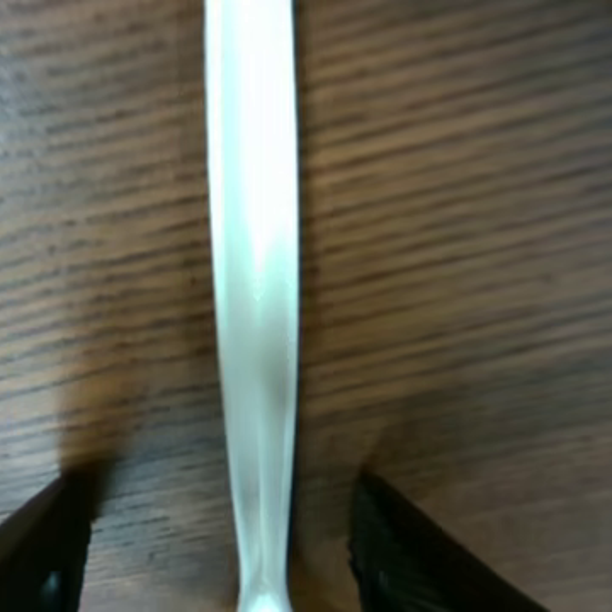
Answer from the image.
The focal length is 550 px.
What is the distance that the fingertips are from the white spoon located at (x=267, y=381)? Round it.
approx. 1 inch

